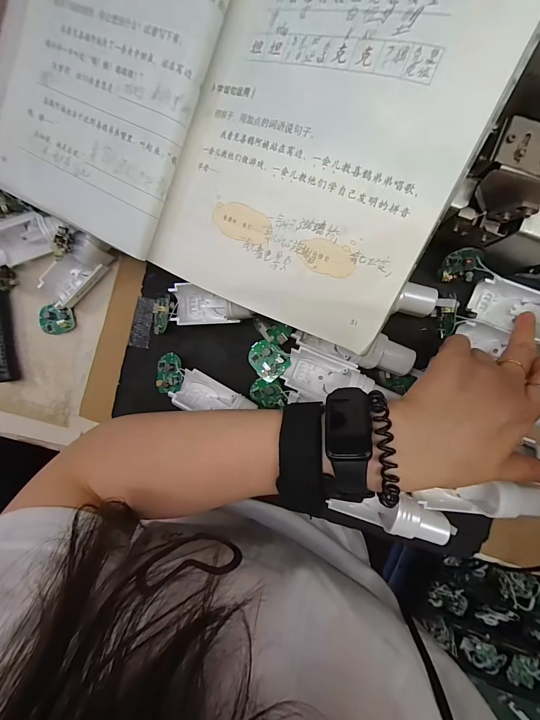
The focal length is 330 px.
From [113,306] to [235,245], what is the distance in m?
0.161

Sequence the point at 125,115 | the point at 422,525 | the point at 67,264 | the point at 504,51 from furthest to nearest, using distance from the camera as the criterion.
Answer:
the point at 67,264 → the point at 422,525 → the point at 125,115 → the point at 504,51

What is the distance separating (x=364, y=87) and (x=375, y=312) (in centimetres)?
11.3

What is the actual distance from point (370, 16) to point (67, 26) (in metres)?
0.201

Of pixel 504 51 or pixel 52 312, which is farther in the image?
pixel 52 312

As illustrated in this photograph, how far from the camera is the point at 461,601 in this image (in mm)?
607

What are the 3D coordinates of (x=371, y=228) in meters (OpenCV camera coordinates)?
(0.055, -0.071, 0.179)

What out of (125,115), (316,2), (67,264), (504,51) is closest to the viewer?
(504,51)

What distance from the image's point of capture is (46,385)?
0.321 metres

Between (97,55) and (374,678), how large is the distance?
414 mm

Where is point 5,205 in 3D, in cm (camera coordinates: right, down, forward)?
(-23.2, -13.6, 28.9)

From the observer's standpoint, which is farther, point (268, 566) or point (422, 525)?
point (422, 525)

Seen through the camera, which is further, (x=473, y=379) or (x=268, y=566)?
(x=268, y=566)

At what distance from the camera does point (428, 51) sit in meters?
0.149

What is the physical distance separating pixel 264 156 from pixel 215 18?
0.272 feet

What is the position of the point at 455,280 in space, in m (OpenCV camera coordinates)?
(0.150, -0.065, 0.267)

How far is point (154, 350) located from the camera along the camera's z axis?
0.297 meters

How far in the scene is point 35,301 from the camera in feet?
1.047

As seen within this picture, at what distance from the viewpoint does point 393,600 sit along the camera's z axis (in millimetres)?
281

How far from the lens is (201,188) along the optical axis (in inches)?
8.36

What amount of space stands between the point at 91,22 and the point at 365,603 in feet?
1.396

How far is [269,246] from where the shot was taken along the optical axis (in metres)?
0.198

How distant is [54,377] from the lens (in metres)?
0.320
